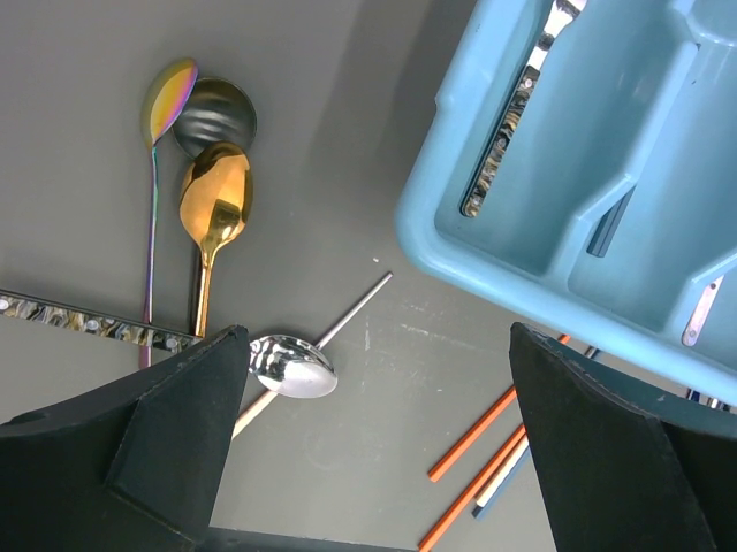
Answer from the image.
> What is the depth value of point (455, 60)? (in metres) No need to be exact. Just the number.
0.22
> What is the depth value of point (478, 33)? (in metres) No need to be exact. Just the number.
0.22
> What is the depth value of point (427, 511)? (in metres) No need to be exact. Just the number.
0.38
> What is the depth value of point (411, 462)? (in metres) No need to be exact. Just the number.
0.37
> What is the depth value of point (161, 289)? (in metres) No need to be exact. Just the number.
0.29
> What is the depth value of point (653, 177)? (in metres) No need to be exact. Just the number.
0.37
